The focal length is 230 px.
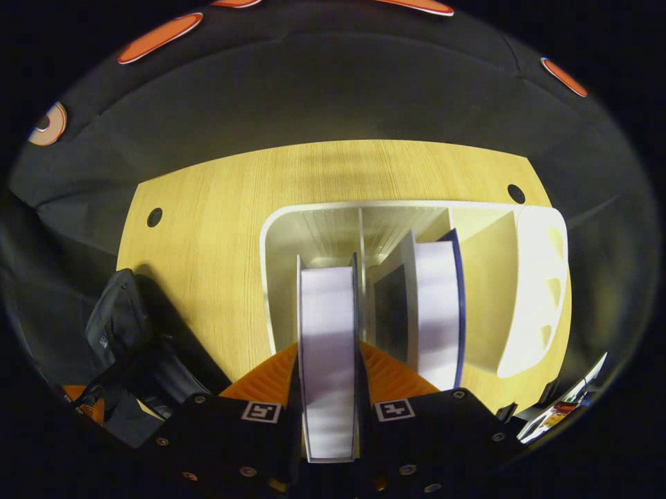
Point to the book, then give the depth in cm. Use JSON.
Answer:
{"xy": [328, 347], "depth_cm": 12.3}

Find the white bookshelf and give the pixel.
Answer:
[532,277]

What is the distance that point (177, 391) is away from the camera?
242 mm

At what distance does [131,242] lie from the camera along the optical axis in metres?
0.378

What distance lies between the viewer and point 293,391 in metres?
0.086

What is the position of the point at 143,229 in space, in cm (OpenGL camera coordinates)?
(-44.9, 6.0, -38.5)

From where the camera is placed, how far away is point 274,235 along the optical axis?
0.188 m

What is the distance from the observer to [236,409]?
5.8cm

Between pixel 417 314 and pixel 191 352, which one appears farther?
pixel 191 352

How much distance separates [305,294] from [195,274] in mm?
320

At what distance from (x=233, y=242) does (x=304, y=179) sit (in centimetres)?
18.2

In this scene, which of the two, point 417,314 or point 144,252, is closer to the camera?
point 417,314

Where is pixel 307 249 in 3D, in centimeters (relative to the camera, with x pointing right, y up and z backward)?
(-3.1, 0.0, -27.3)

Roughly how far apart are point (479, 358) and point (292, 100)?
0.482m

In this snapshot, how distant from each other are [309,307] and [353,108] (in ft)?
1.063

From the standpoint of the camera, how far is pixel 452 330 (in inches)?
4.71

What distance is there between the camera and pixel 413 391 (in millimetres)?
78

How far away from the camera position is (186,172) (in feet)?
1.367

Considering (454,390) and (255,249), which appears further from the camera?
(255,249)
